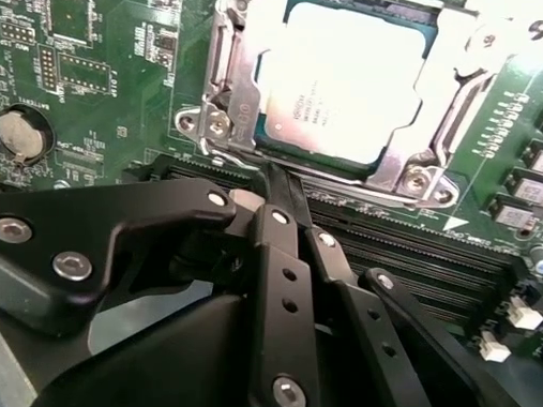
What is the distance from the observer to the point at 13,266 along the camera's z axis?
0.063m

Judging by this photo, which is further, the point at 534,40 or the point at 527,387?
the point at 527,387

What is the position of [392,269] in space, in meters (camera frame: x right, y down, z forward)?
(0.048, 0.026, 0.170)

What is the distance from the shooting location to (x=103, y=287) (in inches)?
2.71

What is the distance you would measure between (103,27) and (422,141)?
0.364 feet

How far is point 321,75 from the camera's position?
129 mm

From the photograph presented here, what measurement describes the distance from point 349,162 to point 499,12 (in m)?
0.058

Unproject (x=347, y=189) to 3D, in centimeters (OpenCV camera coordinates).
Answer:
(2.7, -0.5, 15.5)

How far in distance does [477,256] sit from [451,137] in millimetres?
50

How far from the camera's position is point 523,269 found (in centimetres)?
15.5

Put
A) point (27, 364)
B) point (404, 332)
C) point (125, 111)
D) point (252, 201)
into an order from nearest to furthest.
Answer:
1. point (27, 364)
2. point (404, 332)
3. point (252, 201)
4. point (125, 111)

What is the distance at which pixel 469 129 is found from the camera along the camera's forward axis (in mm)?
138

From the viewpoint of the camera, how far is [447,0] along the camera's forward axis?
0.118m

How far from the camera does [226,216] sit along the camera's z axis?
107 millimetres

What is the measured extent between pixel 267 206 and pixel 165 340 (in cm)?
5.6

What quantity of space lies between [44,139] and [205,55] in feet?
0.247

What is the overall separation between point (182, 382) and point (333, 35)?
100mm

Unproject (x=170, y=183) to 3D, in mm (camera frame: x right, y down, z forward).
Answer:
(-25, -5, 106)

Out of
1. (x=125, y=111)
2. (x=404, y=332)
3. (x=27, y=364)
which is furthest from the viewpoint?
(x=125, y=111)

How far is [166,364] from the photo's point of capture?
0.065m

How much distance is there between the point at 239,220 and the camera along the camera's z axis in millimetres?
116

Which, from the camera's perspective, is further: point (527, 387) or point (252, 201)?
point (527, 387)

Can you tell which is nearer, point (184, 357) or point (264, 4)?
point (184, 357)
